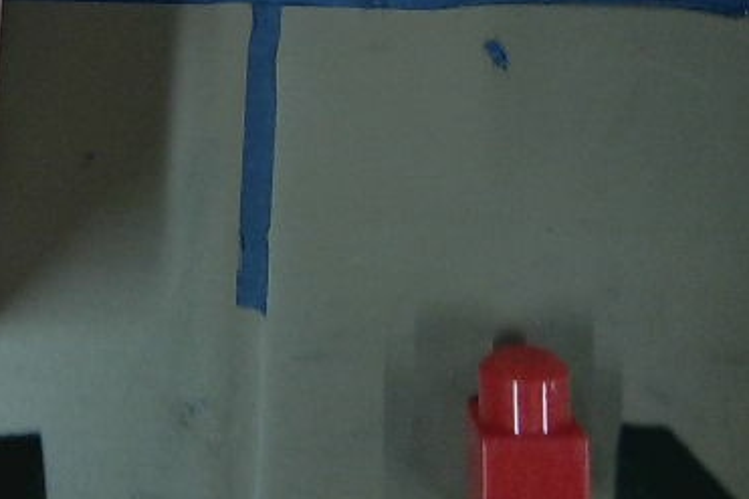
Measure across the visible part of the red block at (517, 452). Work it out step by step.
Physical size ≈ 3.4 cm
Edge pixels: (469, 452), (588, 452)
Size in pixels = 588 − 469 = 119 px
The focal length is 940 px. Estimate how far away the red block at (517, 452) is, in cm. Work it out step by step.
Depth = focal length × physical size ÷ size in pixels = 940 × 3.4 ÷ 119 = 26.9 cm
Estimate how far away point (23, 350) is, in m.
0.31
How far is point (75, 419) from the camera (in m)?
0.31
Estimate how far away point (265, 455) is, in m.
0.31
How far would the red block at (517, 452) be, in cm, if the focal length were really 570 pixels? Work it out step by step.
Depth = focal length × physical size ÷ size in pixels = 570 × 3.4 ÷ 119 = 16.3 cm
